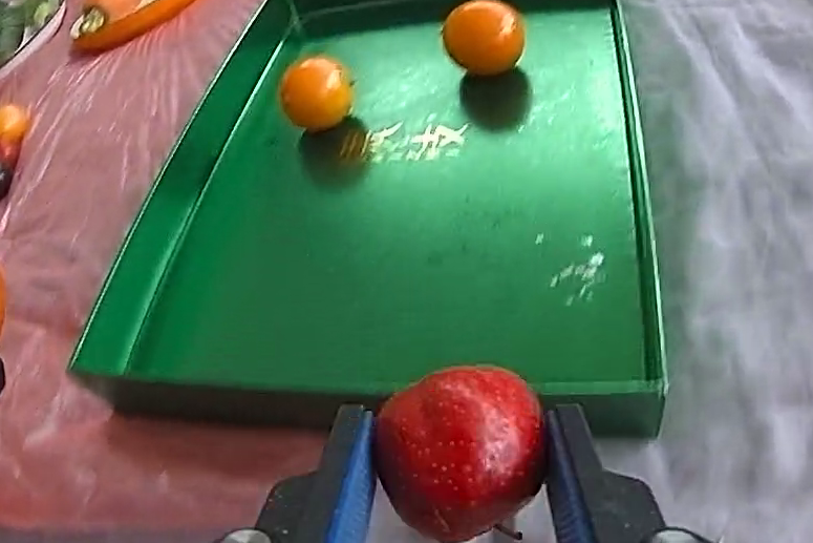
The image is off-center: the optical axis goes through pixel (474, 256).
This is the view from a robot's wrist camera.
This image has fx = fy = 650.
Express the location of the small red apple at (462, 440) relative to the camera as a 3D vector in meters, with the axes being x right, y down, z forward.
[0.001, 0.031, 0.107]

